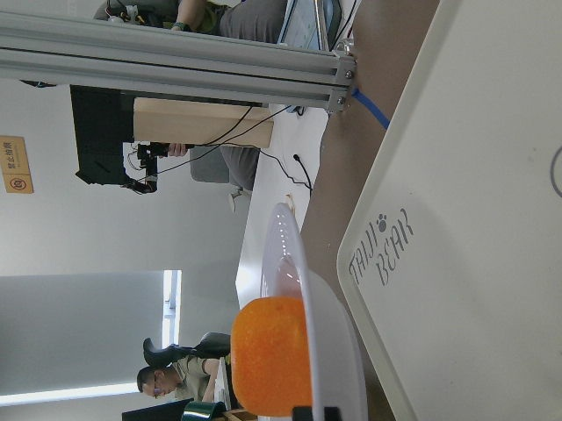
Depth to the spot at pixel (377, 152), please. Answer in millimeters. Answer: 439 millimeters
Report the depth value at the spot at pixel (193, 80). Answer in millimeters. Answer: 442 millimeters
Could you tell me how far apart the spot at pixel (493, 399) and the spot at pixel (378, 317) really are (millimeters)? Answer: 155 millimeters
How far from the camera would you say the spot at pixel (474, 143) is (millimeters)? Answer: 303 millimeters
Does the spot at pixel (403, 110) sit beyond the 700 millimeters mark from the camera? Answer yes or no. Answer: No
